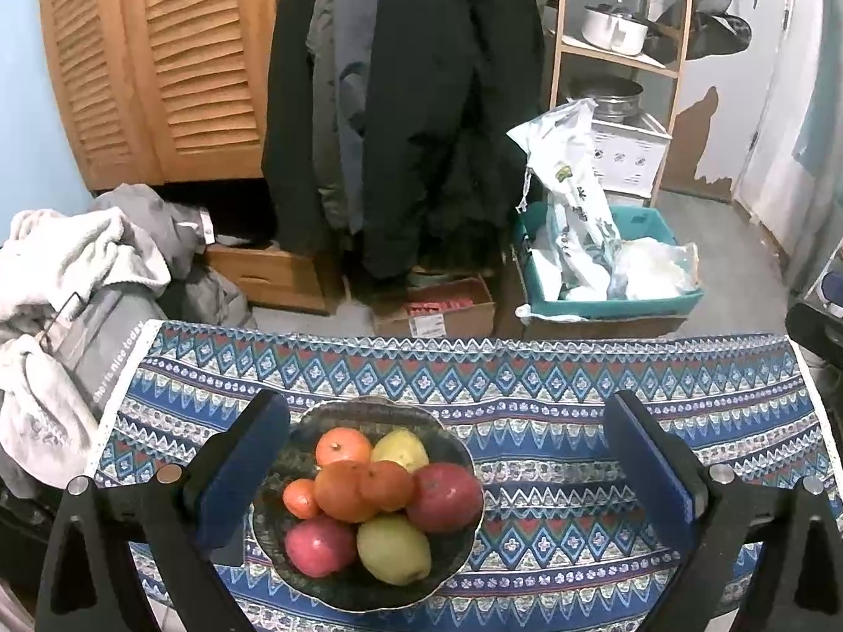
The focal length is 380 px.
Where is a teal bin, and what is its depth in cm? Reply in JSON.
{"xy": [634, 221], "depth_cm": 79.4}
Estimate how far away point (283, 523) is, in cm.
32.7
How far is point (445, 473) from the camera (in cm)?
31.2
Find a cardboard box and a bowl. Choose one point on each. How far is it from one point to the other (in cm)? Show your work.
Cardboard box: at (392, 316), depth ≈ 89.0 cm
Bowl: at (352, 590), depth ≈ 27.9 cm
Difference in the image plane ≈ 23.0 cm
Depth difference = 89.0 − 27.9 = 61.1 cm
Total distance = √(difference in the image plane² + depth difference²) = √(23.0² + 61.1²) = 65.3 cm
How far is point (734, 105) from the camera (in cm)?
125.1
